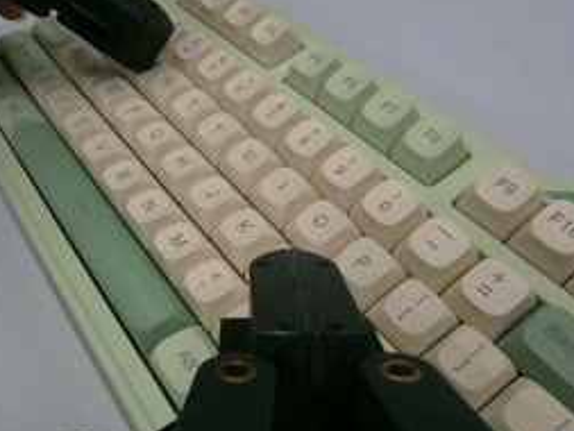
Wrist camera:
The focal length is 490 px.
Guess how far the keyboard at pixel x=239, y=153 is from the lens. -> 6.7 inches
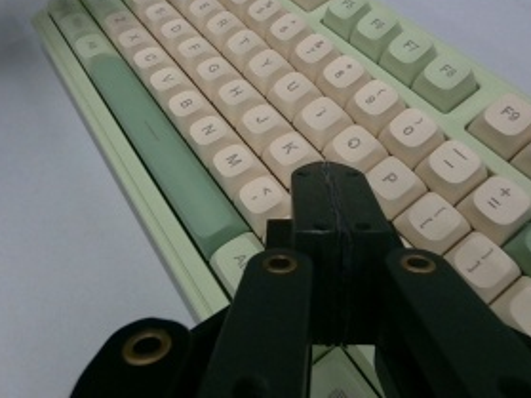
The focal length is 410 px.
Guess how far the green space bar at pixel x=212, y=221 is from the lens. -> 5.5 inches
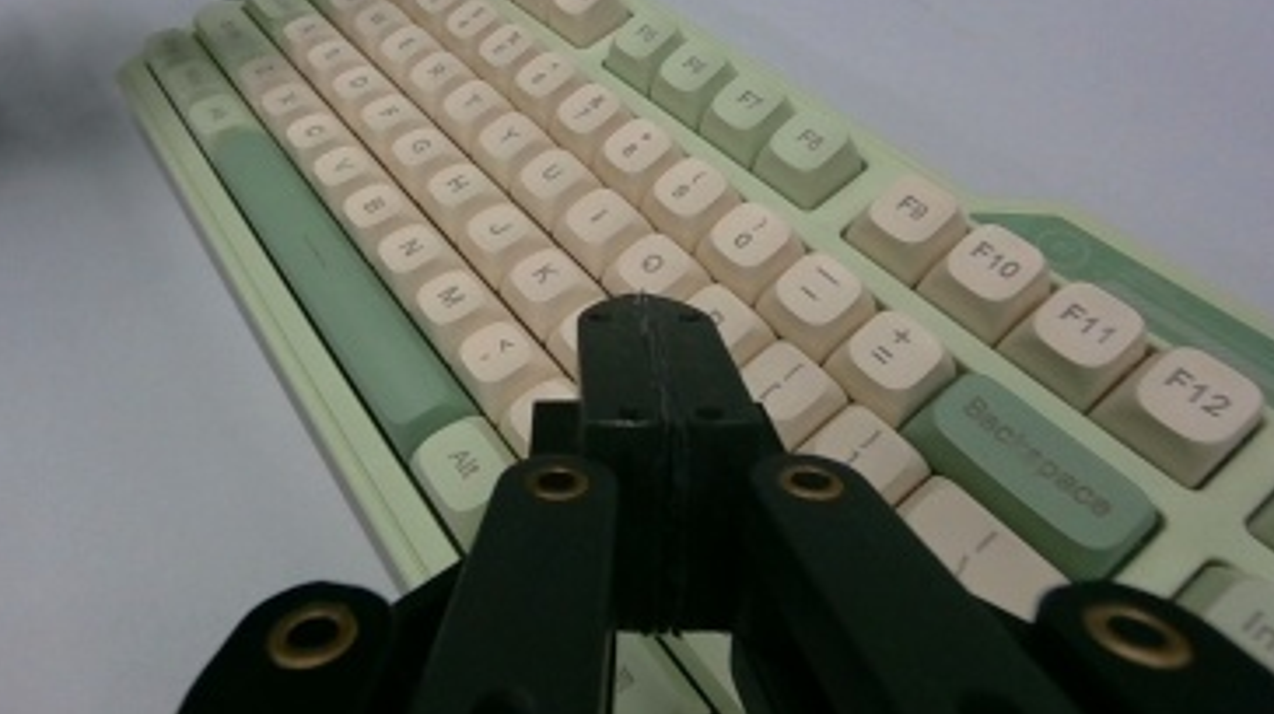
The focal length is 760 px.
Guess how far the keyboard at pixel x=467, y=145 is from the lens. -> 7.9 inches
